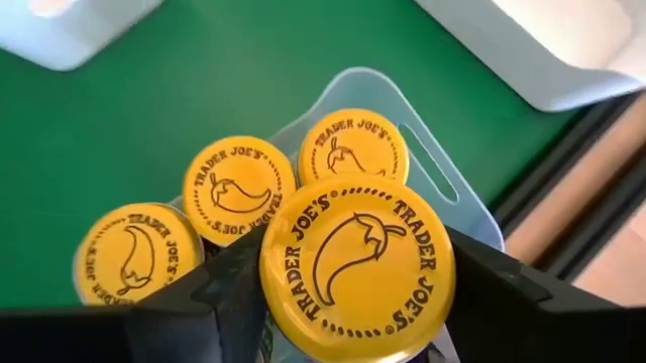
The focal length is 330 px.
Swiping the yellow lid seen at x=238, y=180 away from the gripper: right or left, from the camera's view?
left
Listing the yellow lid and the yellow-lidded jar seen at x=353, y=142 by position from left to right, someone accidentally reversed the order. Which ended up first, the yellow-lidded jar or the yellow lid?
the yellow-lidded jar
